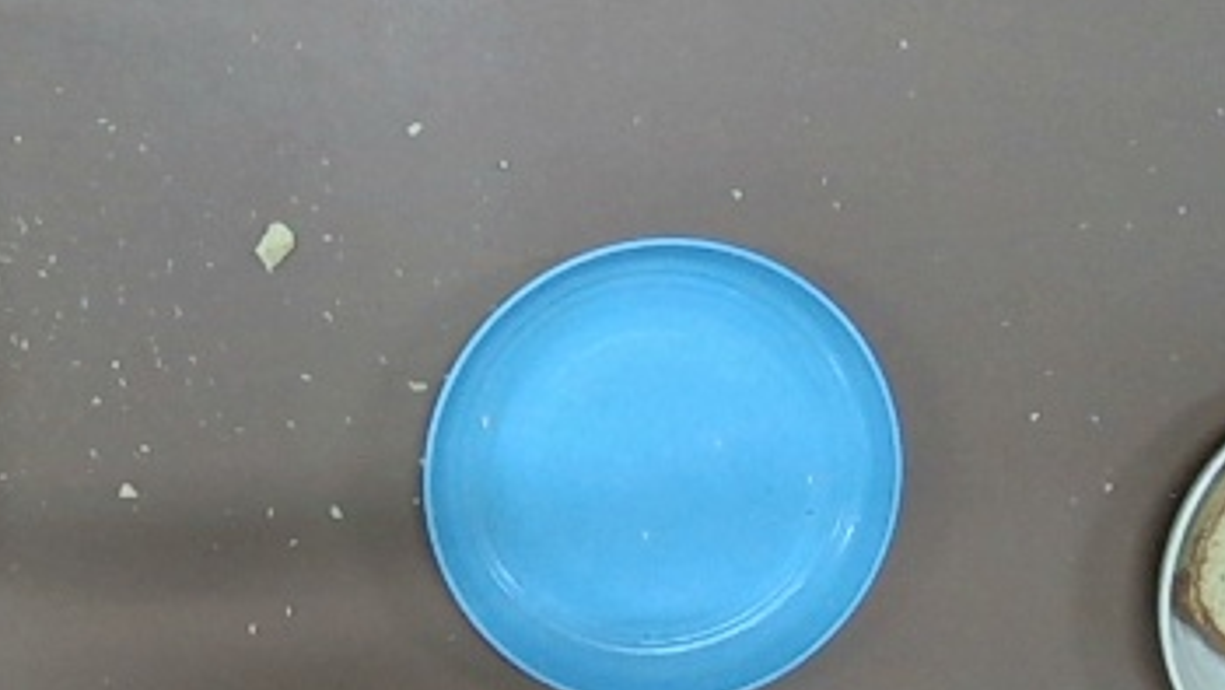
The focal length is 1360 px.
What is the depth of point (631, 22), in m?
0.559
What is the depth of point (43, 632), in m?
0.587
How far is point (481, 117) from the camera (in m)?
0.563
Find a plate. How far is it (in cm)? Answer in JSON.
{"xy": [666, 446], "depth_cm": 57.8}
